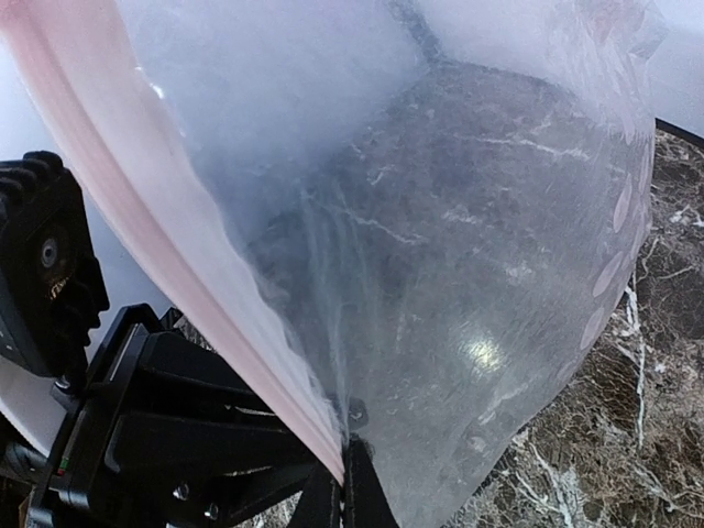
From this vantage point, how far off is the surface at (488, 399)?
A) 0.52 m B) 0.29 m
B
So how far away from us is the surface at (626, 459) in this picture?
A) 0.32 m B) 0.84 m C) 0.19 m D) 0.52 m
C
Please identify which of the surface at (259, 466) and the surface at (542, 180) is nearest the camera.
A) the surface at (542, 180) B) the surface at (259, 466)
B
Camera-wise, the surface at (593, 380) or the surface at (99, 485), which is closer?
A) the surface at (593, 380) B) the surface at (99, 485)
B
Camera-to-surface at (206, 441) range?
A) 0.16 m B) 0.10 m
B
